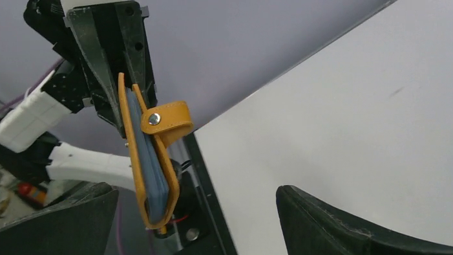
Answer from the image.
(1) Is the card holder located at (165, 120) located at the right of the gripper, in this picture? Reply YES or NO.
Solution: NO
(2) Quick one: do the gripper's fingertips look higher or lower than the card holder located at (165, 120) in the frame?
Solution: lower
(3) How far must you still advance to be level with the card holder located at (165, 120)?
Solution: 0.064m
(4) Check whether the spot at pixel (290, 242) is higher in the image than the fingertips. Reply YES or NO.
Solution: NO
